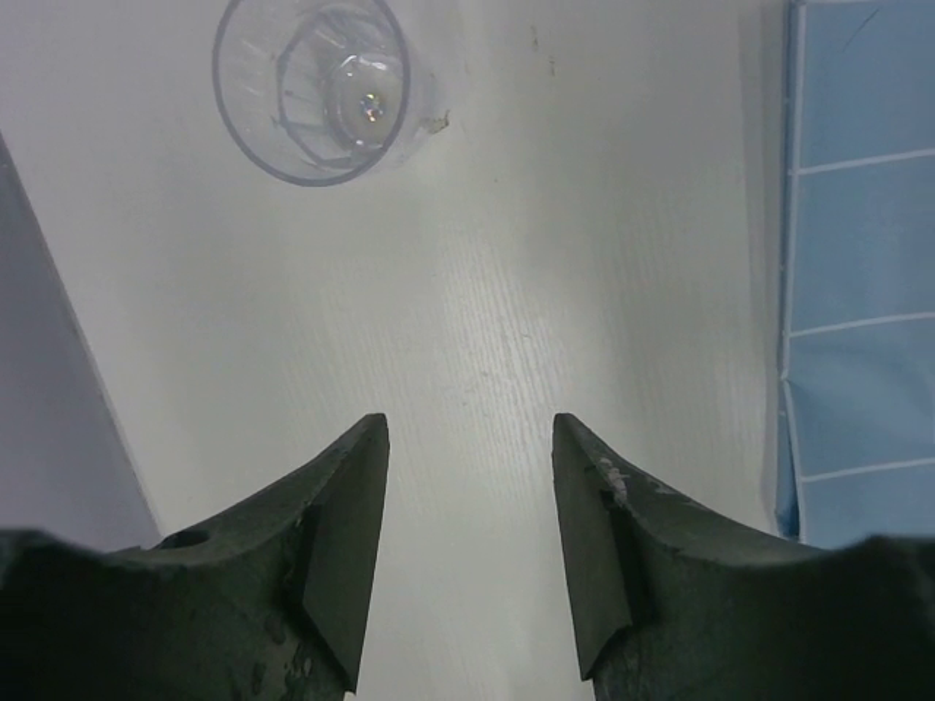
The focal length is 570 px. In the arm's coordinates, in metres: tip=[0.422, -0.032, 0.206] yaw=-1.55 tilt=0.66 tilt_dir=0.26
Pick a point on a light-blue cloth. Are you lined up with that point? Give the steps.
Light-blue cloth: at (858, 270)
Going straight down, the gripper lands at: (529, 306)
Error right in the picture ≈ 0.173 m
Error up in the picture ≈ 0.022 m
Picture right, in the arm's axes = (cos(yaw), sin(yaw)) = (cos(-1.55), sin(-1.55)) = (0.021, -1.000)
Picture up, in the arm's axes = (-sin(yaw), cos(yaw)) = (1.000, 0.021)
Move = error right × picture right + error up × picture up = 0.173 × (0.021, -1.000) + 0.022 × (1.000, 0.021) = (0.026, -0.173) m
Goal = tip + move = (0.422, -0.032) + (0.026, -0.173) = (0.448, -0.205) m
Length of the move = √(0.026² + (-0.173)²) = 0.175 m
Lined up (within 0.02 m)? 0.175 ≥ 0.02, so no
